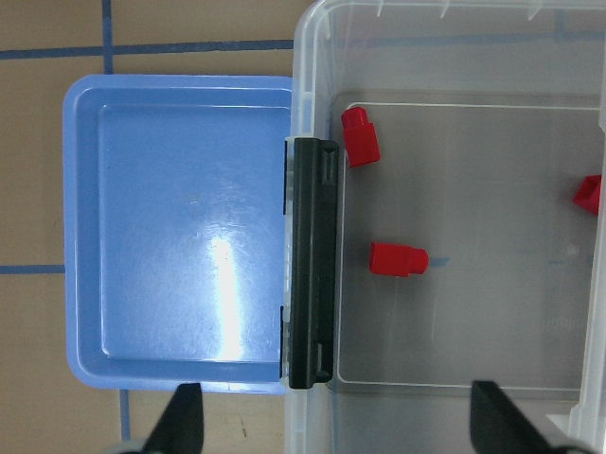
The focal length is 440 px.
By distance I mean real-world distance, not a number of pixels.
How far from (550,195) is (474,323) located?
0.16 meters

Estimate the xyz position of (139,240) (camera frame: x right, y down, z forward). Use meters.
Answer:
(-0.187, 0.016, 0.489)

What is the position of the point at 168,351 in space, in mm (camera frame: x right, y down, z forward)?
(-157, 142, 496)

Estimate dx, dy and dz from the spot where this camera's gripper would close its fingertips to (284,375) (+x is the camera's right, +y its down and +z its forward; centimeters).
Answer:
(-2.9, 5.2, 16.4)

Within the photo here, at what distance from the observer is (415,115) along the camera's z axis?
471mm

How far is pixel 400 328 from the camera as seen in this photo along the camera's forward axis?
1.592 ft

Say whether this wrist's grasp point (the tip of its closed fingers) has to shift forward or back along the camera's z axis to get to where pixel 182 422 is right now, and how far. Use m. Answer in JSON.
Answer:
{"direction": "back", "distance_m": 0.040}

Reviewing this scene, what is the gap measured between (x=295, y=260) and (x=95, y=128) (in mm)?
311

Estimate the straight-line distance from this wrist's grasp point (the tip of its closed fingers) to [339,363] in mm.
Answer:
344

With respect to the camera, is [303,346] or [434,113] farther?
[434,113]

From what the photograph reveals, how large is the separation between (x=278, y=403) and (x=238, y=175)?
0.26m

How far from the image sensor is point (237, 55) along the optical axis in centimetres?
47.7

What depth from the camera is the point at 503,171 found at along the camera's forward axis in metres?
0.47

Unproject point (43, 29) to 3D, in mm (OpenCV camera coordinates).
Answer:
(-293, -219, 484)

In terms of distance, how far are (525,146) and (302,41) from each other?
290mm

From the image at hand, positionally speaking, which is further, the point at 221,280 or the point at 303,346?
the point at 221,280

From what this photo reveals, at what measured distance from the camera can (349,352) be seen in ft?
1.60

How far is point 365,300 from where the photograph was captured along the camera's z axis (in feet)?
1.59

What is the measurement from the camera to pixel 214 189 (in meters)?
0.48

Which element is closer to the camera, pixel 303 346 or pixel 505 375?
pixel 303 346

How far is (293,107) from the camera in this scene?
31.8 centimetres

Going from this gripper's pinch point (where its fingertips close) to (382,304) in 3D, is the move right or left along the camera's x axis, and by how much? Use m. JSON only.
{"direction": "right", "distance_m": 0.071}

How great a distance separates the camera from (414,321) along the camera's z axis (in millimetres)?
484

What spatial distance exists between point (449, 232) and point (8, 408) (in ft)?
1.79

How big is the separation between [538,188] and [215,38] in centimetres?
38.6
